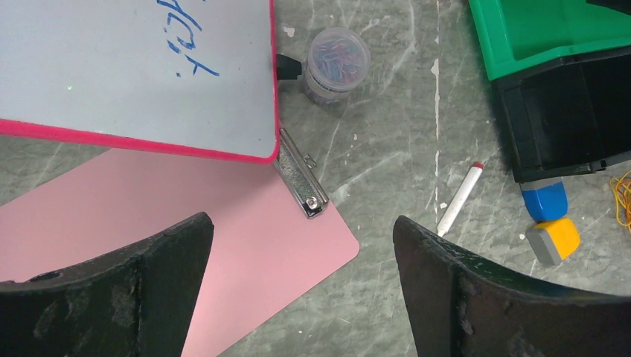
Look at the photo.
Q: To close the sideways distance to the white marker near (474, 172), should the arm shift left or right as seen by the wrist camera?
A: right
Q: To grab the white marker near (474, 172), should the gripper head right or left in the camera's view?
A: right
